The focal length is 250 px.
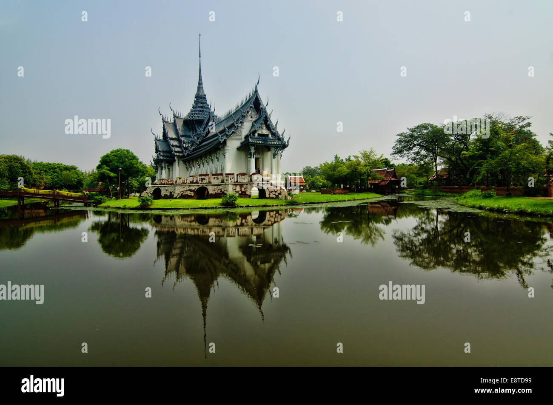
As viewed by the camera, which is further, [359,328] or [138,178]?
[138,178]

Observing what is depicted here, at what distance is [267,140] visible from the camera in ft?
96.5

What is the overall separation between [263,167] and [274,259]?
25.2 metres

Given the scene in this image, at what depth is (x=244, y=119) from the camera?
99.7 ft

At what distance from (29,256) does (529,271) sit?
43.5ft

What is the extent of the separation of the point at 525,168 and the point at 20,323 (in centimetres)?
3359

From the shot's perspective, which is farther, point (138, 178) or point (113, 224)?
point (138, 178)

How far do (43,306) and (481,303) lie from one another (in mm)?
7441

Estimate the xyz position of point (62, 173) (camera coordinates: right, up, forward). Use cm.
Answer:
(-5604, 757, 6431)

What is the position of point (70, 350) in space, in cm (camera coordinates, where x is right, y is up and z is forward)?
(-259, -187, 310)

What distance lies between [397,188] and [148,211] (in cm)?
5489

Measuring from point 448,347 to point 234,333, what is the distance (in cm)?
267

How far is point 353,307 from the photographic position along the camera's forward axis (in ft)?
13.1

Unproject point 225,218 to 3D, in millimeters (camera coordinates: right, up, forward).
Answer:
(-3168, -981, 15320)

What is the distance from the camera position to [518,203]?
17484mm

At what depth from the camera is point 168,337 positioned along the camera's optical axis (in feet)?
10.7

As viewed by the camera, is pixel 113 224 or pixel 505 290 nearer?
pixel 505 290

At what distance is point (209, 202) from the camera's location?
23406mm

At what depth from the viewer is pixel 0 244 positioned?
367 inches

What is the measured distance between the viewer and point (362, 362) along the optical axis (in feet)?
9.14

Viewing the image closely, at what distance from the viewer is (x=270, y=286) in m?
4.86
